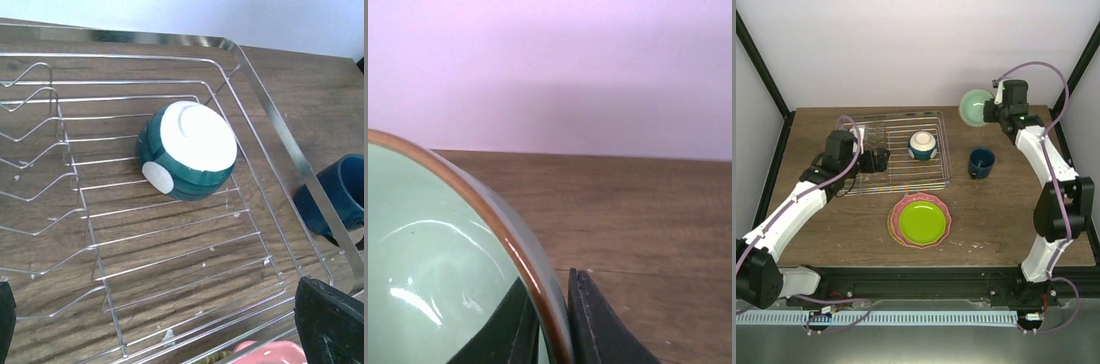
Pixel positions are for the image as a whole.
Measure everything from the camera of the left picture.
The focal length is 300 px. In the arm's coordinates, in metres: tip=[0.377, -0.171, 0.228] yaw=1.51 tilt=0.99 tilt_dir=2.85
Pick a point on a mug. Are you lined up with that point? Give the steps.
Mug: pixel (350, 198)
Spot straight below the gripper: (77, 339)
Offset right in the image ≈ 0.285 m
Offset up in the image ≈ 0.143 m
Image right, in the arm's axes = (cos(yaw), sin(yaw)) = (cos(1.51), sin(1.51)) = (0.061, 0.998)
Image up, in the arm's axes = (-sin(yaw), cos(yaw)) = (-0.998, 0.061)
Move = offset right × image right + offset up × image up = 0.285 × (0.061, 0.998) + 0.143 × (-0.998, 0.061) = (-0.125, 0.293) m
Target = tip + move = (0.377, -0.171) + (-0.125, 0.293) = (0.252, 0.122) m
Length of the move = √((-0.125)² + 0.293²) = 0.319 m
Lined up (within 0.02 m)? 0.319 ≥ 0.02, so no
